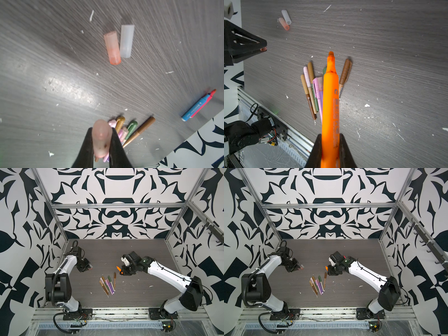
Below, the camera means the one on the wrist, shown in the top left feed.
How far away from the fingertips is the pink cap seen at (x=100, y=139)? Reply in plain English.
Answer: The pink cap seen at (x=100, y=139) sits 0.8 inches from the gripper's fingertips.
